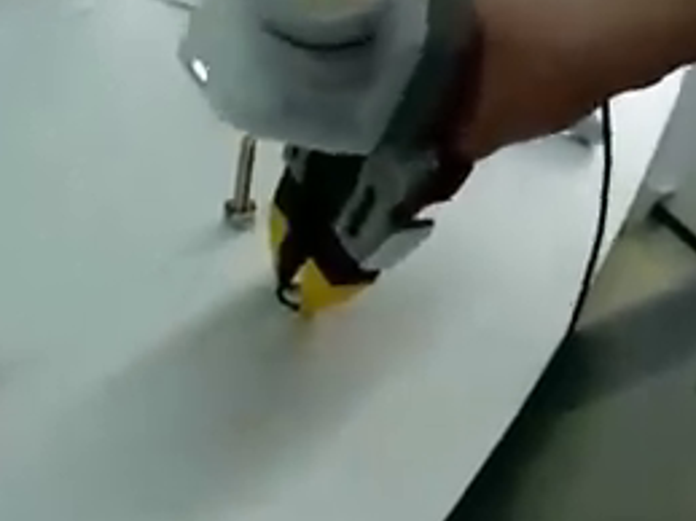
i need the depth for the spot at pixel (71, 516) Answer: 19.3 centimetres.
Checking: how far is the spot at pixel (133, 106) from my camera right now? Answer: 41.8 centimetres.
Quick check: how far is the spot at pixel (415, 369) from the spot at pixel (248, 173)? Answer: 14.0 centimetres.
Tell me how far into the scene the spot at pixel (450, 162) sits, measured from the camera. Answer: 20.4 centimetres.
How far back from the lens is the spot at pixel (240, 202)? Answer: 32.7 centimetres.
